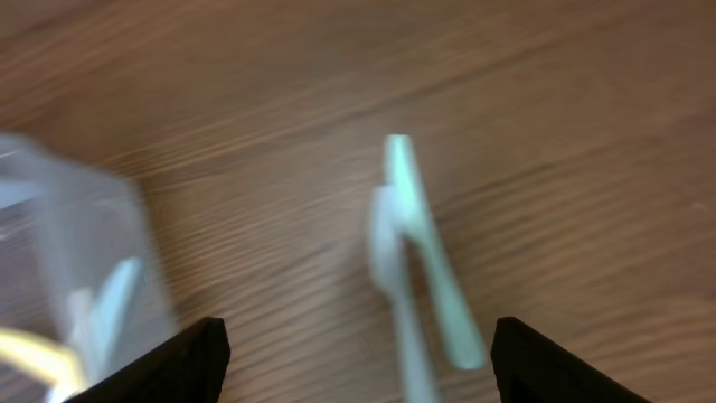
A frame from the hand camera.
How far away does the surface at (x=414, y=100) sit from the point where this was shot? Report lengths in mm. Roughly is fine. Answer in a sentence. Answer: I'd estimate 273 millimetres.
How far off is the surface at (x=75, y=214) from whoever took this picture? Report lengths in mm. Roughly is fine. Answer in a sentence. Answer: It's about 289 millimetres away.
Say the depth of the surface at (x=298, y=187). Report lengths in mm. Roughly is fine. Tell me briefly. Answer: Maybe 276 millimetres.
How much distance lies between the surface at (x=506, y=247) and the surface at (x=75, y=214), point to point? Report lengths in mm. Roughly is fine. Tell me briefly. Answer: approx 335 millimetres
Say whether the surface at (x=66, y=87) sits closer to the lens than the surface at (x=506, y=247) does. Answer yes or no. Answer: no
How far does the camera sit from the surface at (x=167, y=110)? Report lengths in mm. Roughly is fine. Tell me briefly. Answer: Depth: 291 millimetres.
